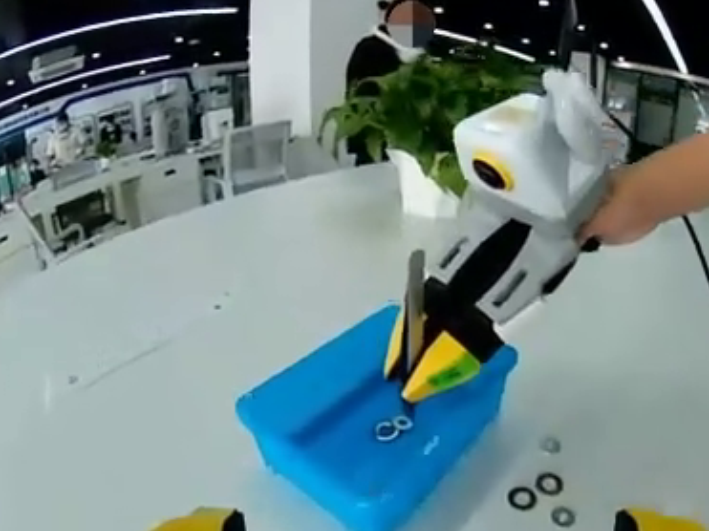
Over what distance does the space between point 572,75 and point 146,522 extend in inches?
14.49

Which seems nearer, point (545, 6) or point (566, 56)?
point (566, 56)

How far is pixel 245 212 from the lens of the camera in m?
0.916

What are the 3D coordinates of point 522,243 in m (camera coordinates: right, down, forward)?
(0.105, -0.016, 0.240)

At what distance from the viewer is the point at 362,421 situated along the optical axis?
28.6 centimetres

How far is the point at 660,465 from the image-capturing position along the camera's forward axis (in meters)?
0.202

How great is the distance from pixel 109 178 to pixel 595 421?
3.022 m

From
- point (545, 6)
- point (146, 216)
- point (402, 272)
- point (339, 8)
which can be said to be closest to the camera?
point (402, 272)

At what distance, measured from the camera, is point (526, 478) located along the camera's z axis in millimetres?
220

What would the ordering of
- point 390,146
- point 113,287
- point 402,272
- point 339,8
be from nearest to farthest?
point 402,272, point 113,287, point 390,146, point 339,8

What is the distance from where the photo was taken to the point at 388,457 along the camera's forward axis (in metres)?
0.250

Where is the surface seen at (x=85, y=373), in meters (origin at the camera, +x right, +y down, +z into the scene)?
(-0.308, 0.101, 0.368)

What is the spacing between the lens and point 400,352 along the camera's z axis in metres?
0.241

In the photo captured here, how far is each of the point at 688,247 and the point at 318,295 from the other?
0.733m

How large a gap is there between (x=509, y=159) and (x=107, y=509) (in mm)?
340

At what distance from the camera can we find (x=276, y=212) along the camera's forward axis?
34.80 inches

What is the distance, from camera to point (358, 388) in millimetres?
317

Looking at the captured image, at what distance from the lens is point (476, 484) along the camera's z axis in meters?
0.223

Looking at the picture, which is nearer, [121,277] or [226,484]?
[226,484]

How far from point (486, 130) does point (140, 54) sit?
6643 millimetres

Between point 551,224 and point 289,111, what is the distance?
3.421 m

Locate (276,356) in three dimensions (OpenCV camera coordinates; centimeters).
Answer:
(-7.7, 8.5, 37.8)

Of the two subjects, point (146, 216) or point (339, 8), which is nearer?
point (146, 216)
